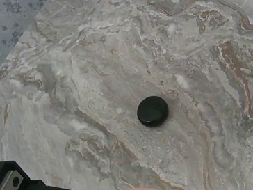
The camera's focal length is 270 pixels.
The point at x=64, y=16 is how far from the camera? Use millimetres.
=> Around 632 mm.
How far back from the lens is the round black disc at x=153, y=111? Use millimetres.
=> Around 401 mm.
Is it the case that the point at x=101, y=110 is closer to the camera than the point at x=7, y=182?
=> No.
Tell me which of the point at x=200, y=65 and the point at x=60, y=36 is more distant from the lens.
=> The point at x=60, y=36.
